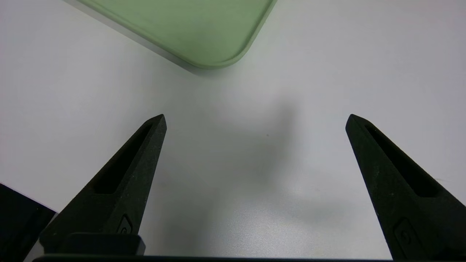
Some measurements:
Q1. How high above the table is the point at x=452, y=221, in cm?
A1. 12.8

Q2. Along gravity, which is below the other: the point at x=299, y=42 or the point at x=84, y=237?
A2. point at x=299, y=42

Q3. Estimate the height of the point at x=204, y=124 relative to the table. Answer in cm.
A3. 0.0

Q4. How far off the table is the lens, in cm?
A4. 18.7

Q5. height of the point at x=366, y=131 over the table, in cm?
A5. 9.5

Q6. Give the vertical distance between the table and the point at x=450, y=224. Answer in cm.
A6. 12.9

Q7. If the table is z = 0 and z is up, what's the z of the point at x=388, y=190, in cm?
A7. 11.0

